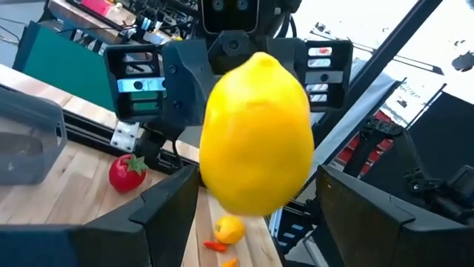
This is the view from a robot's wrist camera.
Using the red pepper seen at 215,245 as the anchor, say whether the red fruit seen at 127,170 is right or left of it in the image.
left

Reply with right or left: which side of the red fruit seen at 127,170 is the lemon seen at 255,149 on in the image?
right

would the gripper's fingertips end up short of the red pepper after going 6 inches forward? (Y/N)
Y.

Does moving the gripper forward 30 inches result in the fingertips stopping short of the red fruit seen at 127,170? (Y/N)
N.

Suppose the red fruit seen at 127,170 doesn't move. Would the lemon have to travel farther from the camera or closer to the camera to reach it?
farther

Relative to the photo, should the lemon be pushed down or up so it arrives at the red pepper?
down

